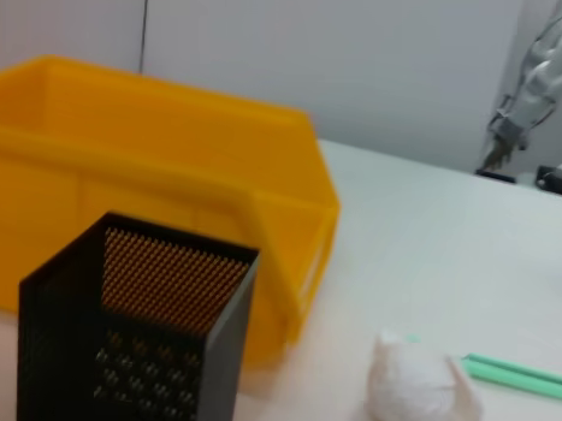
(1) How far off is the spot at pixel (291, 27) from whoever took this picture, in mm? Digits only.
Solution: 812
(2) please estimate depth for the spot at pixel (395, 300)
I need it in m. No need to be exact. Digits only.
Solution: 0.51
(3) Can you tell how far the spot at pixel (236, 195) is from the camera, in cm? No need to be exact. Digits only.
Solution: 35
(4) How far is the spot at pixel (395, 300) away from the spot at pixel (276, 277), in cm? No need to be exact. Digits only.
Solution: 17
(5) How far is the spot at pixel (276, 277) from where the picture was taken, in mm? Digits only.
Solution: 363
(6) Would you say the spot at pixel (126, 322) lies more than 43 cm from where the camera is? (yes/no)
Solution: No
